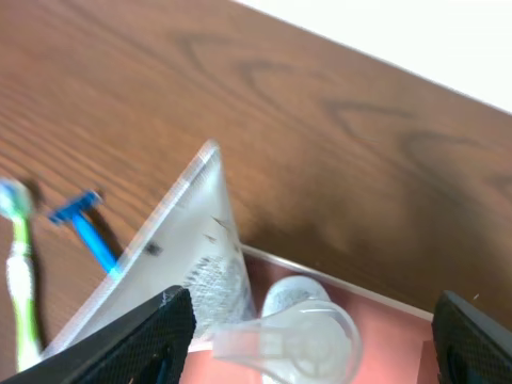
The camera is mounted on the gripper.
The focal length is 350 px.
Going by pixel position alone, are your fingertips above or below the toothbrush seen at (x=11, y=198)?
below
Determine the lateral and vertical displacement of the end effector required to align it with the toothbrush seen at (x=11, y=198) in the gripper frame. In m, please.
0.256 m to the left / 0.057 m down
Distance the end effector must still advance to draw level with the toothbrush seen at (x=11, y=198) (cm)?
roughly 19.1 cm
